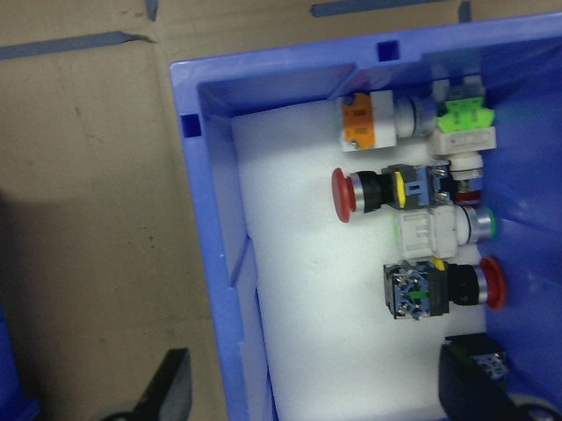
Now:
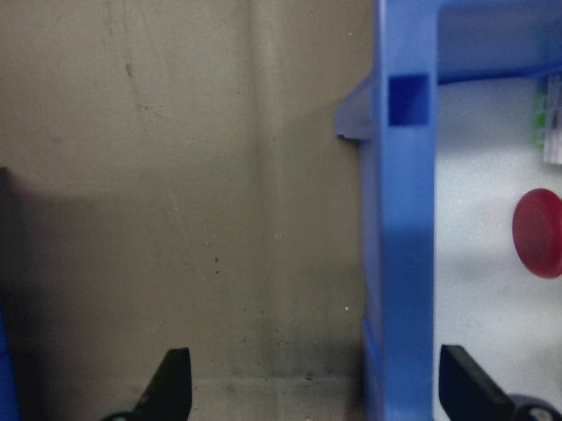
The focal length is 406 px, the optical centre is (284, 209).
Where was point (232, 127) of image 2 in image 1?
[151, 145]
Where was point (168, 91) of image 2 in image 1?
[106, 124]
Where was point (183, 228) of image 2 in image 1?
[125, 217]
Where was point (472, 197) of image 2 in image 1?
[309, 177]
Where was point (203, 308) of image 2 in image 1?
[144, 272]
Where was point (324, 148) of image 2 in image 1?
hidden
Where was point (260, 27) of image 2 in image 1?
[163, 78]
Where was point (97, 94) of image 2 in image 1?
[57, 129]
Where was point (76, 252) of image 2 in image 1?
[50, 241]
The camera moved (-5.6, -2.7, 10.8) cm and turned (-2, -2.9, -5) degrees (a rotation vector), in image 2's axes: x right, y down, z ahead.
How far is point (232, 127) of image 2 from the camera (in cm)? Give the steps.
In image 1: (151, 145)
Lens distortion: small
Corrected for the turn = (151, 145) rotated by (2, 2.9, 5) degrees = (179, 121)
Shift in x = 179 - 232 = -53 px
Pixels from centre = 179 - 284 = -105 px
Depth = (focal length * move right - pixels from centre * move ahead) / shift = (406 * (-5.6) - (-105) * 10.8) / (-53) = (-2273.6 - (-1134)) / (-53) = -1139.6 / (-53) = 21.5 cm
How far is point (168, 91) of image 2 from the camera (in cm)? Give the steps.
In image 1: (106, 124)
Lens distortion: small
Corrected for the turn = (106, 124) rotated by (2, 2.9, 5) degrees = (137, 97)
Shift in x = 137 - 168 = -31 px
Pixels from centre = 137 - 284 = -147 px
Depth = (focal length * move right - pixels from centre * move ahead) / shift = (406 * (-5.6) - (-147) * 10.8) / (-31) = (-2273.6 - (-1587.6)) / (-31) = -686 / (-31) = 22.1 cm
